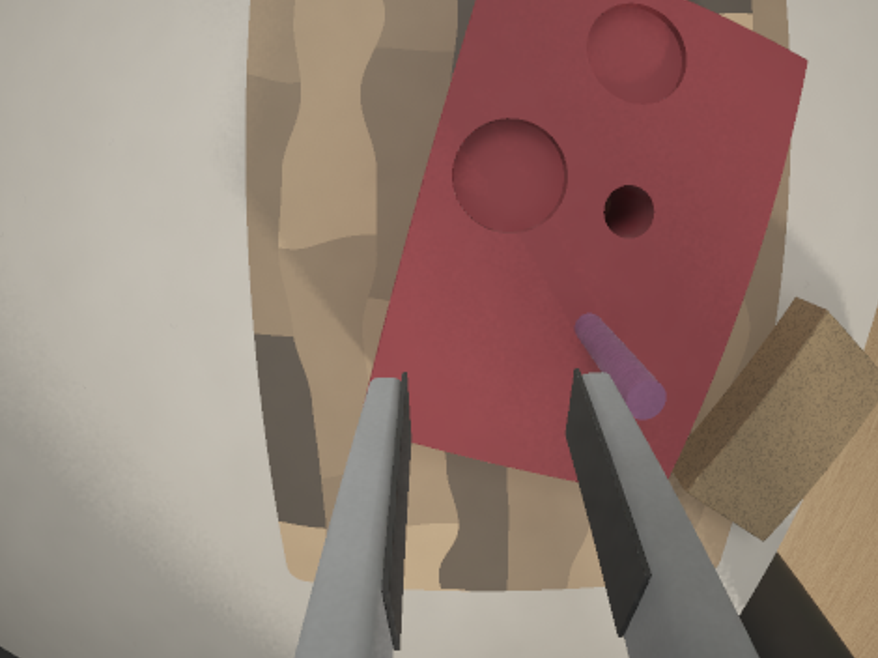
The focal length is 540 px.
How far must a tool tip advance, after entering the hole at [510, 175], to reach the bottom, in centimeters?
0.7
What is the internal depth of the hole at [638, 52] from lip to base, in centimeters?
0.5
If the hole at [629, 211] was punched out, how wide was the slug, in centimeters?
1.8
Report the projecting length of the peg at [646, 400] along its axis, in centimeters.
6.3
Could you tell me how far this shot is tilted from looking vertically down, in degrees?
16
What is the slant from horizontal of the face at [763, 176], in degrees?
0
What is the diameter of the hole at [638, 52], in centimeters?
3.6
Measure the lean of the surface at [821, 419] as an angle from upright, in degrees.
90
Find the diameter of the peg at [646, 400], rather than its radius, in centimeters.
1.0
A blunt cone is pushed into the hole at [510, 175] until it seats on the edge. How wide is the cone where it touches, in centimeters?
3.8
